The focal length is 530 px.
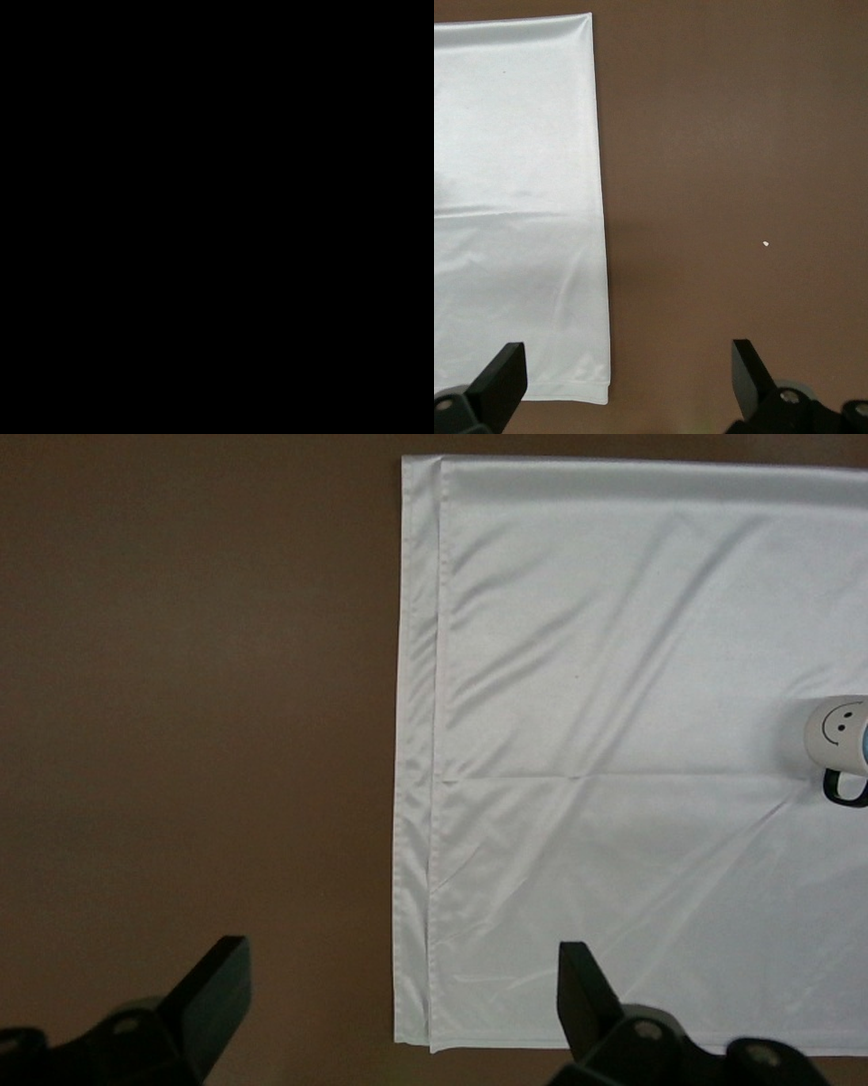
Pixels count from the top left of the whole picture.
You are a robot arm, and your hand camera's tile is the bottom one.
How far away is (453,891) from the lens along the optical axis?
2.067 ft

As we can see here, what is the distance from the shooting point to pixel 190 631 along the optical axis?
57.8cm

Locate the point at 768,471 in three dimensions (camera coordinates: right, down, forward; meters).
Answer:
(0.357, -0.318, 0.563)

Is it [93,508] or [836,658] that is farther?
[836,658]

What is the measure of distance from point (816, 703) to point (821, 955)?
31.6 cm

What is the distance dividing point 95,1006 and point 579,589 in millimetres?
761

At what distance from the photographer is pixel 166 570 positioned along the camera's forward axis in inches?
22.36

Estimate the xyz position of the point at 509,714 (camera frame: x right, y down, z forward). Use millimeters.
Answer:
(81, -59, 600)

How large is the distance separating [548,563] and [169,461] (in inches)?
16.46

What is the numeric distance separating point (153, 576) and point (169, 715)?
15.1cm

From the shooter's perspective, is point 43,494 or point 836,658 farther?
point 836,658

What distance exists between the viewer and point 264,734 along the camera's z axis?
0.597m

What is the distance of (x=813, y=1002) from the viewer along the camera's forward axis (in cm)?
66.4

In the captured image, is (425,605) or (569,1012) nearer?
(569,1012)

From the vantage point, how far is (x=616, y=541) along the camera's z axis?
1.885 feet

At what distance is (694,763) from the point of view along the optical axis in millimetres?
614

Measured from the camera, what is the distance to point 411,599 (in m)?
0.579
